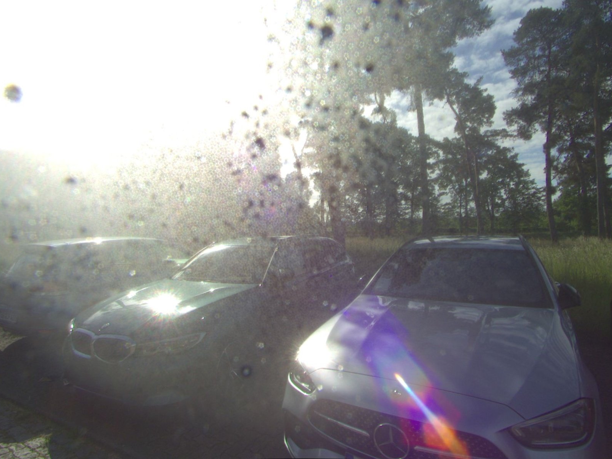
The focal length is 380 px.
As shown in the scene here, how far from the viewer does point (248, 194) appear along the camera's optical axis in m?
26.0

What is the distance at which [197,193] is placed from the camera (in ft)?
80.2

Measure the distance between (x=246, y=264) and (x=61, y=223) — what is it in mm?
60680

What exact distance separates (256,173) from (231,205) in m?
2.86

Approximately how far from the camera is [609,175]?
138 ft

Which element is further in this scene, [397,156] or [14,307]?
[397,156]

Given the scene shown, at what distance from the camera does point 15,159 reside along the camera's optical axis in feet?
65.0

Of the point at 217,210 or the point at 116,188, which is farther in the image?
the point at 116,188

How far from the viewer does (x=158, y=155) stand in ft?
79.1

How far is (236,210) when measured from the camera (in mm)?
27453

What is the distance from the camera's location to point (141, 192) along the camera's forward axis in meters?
32.2

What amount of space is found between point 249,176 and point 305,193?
14.4 meters

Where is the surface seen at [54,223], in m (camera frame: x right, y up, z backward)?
(-37.39, 0.80, -55.38)

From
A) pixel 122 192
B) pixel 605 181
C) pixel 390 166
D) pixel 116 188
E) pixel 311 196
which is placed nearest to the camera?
pixel 311 196

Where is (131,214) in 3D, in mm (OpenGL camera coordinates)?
(-14836, 1230, -31659)

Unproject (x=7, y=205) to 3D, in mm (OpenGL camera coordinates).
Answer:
(-50576, 3822, -63089)

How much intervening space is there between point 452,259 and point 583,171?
48305mm

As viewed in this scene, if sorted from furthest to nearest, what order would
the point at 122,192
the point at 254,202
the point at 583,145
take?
the point at 583,145 → the point at 122,192 → the point at 254,202

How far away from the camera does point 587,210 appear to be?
133ft

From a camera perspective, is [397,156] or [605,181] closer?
[397,156]

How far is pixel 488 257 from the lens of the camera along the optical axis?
3439mm

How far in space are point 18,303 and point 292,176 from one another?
6.12 meters

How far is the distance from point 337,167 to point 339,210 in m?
4.61
